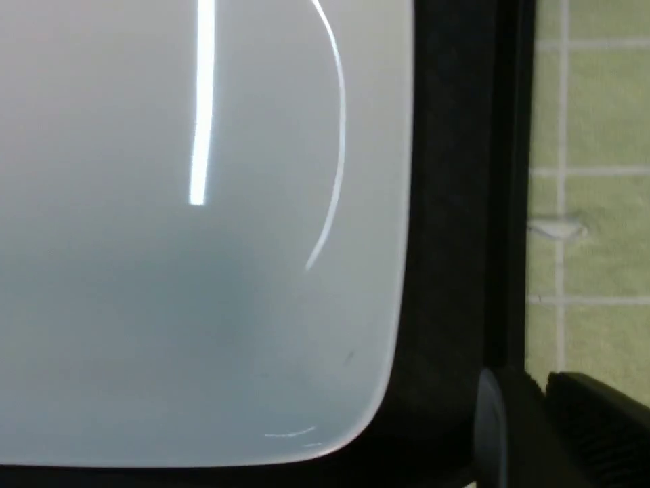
Say the depth of the plate at 112,237. [millimetres]
240
What's the depth of the surface at 494,34 in this frame? [millimetres]
227
Give me the range from the camera to the surface at 100,314. [millimetres]
239
Depth of the surface at 172,270 from the viewer? [millimetres]
237
Could you estimate how far the surface at 114,335 is from the camera? [millimetres]
238
What's the length of the vector from the surface at 114,335 to the plate at 112,237? [millimetres]
39
Depth of the surface at 7,127 from the viewer? [millimetres]
245
Report the depth value at the surface at 473,212. [millimetres]
226
